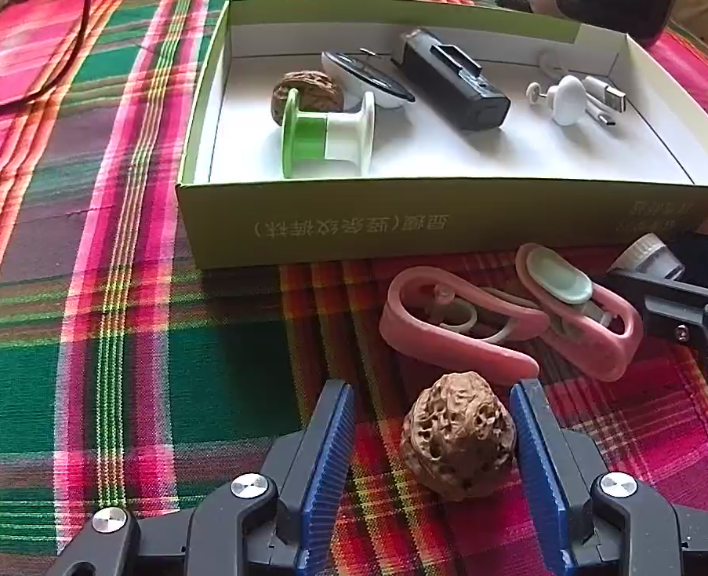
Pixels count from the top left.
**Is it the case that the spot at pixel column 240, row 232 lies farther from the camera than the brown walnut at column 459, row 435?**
yes

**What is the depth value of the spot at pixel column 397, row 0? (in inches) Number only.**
8.6

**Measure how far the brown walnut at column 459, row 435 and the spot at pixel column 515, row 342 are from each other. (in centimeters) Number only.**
5.5

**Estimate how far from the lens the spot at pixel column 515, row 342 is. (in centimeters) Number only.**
14.5

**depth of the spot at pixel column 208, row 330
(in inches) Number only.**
5.6

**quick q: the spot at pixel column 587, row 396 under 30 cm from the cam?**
yes

